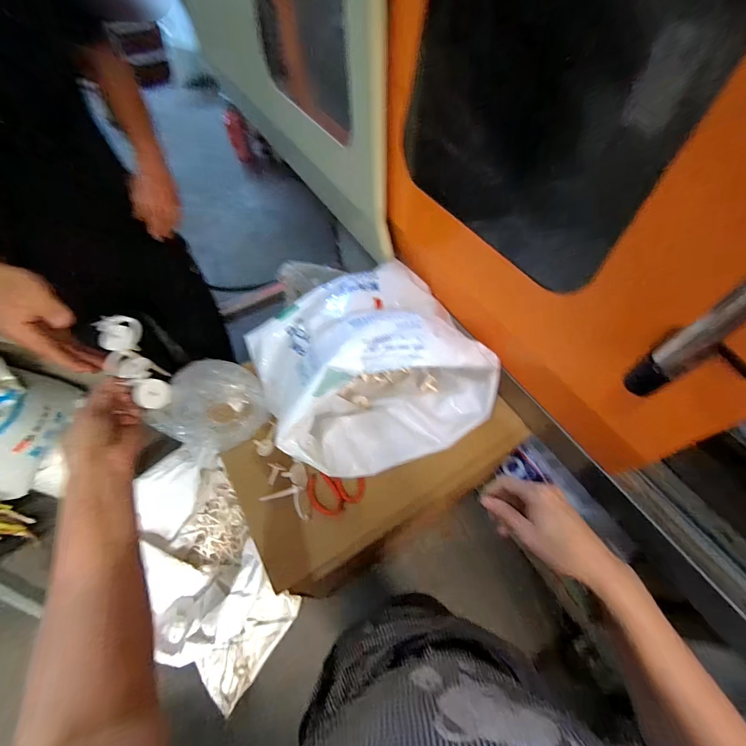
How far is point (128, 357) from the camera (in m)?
0.41
